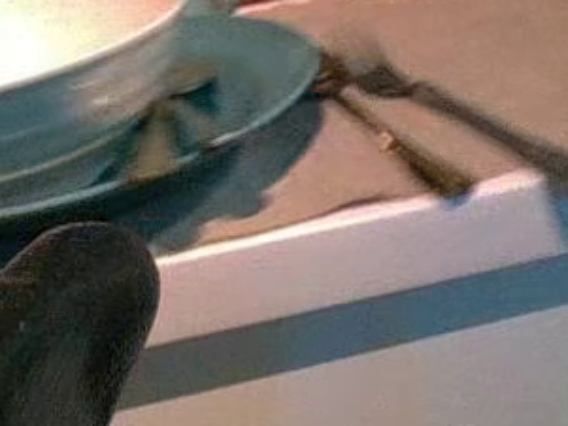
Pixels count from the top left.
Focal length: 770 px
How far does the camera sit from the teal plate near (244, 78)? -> That's 374 millimetres.
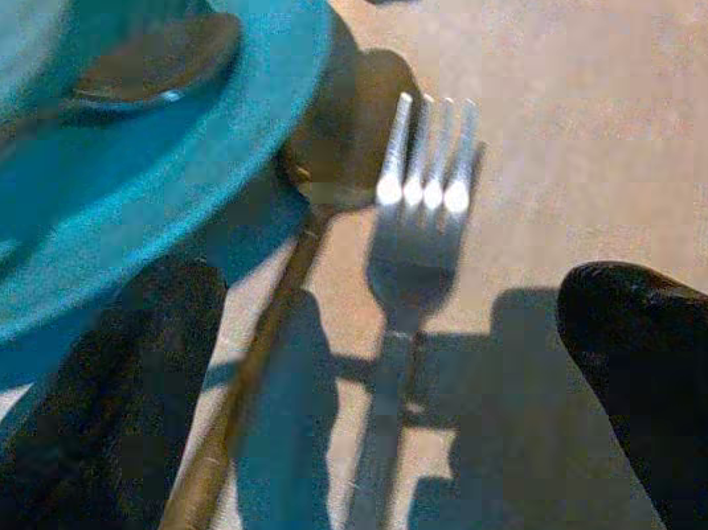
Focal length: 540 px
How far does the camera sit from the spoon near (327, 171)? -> That's 151 millimetres.
